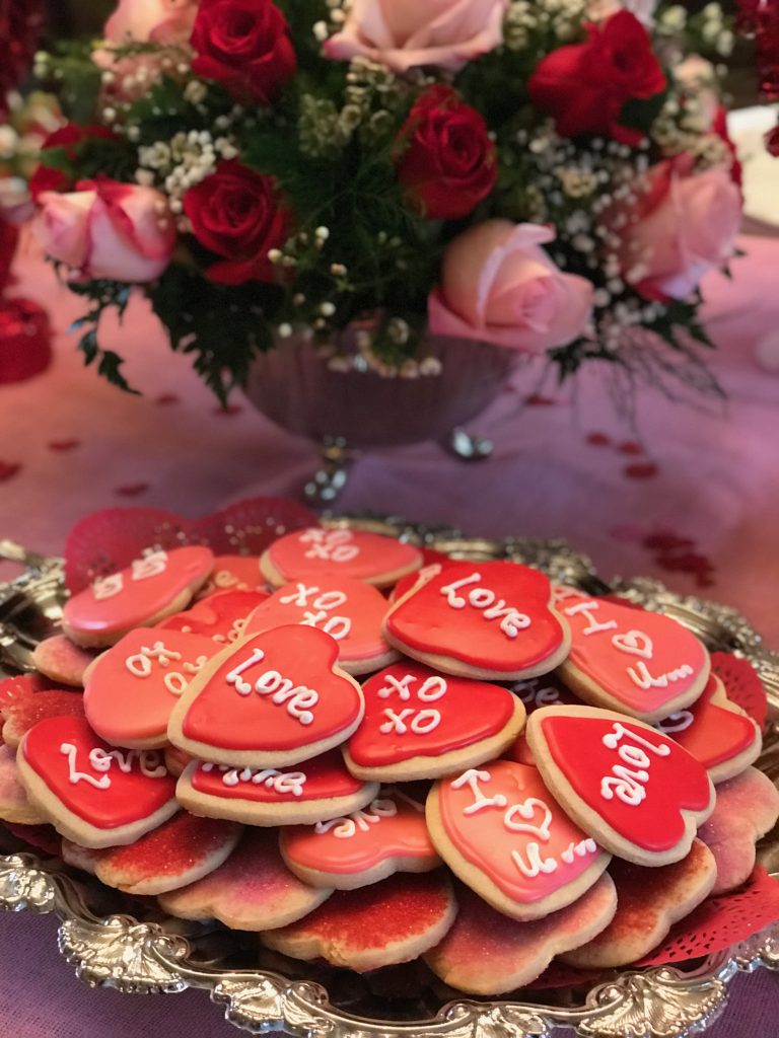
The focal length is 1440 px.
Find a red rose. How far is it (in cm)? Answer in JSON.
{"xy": [598, 79], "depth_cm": 67.7}
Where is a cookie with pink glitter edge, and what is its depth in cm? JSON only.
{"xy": [374, 923], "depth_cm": 51.9}
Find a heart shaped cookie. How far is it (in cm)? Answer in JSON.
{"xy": [275, 791], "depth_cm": 53.2}
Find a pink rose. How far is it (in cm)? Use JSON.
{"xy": [509, 291], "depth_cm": 67.9}
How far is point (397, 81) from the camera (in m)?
0.682
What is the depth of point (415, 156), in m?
0.653
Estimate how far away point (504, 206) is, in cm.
71.0
